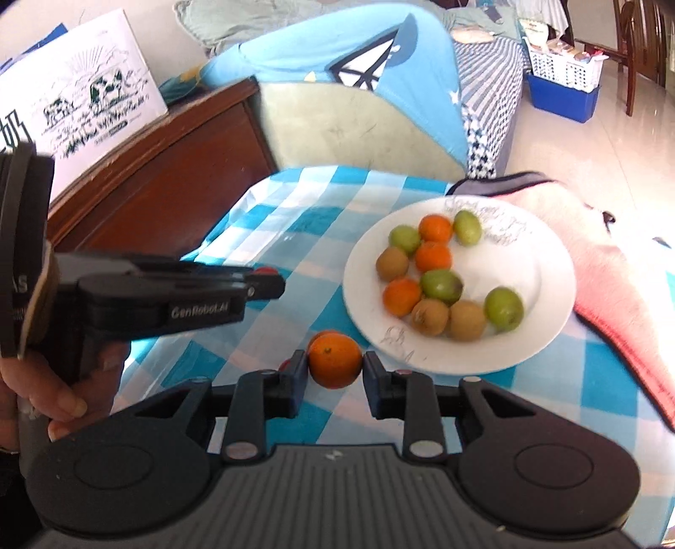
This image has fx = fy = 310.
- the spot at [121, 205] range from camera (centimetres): 31
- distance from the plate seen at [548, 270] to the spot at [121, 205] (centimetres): 45
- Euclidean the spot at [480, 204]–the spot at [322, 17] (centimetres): 31
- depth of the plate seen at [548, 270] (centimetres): 22
